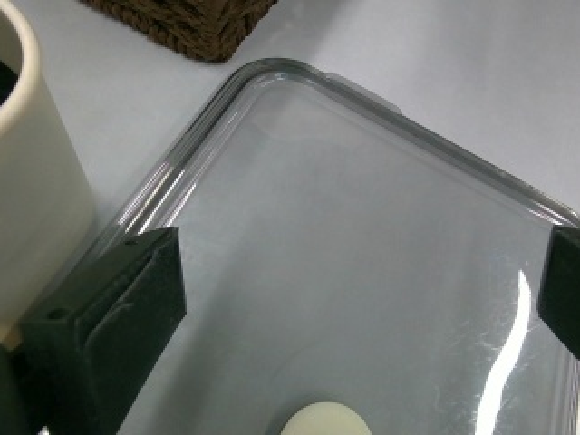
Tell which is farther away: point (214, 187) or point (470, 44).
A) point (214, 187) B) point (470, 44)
B)
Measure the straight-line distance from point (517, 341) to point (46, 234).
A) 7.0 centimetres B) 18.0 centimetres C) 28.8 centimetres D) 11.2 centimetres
B)
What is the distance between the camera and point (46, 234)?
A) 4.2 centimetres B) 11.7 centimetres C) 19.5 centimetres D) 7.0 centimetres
B)
